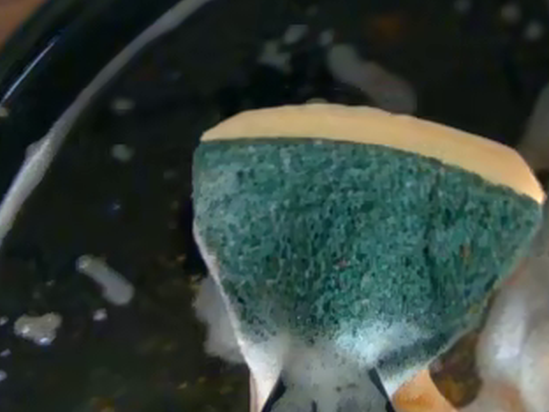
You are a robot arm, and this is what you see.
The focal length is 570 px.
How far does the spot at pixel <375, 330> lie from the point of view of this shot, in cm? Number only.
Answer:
10
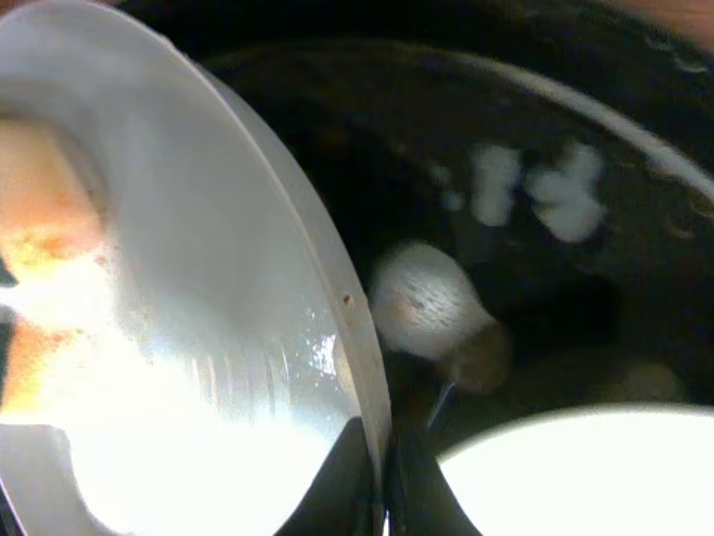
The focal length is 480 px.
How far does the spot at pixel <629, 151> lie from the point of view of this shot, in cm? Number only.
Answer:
12
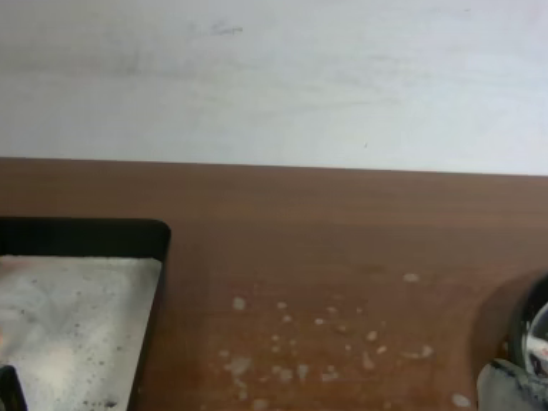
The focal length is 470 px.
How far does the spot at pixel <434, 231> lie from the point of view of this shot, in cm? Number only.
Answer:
49
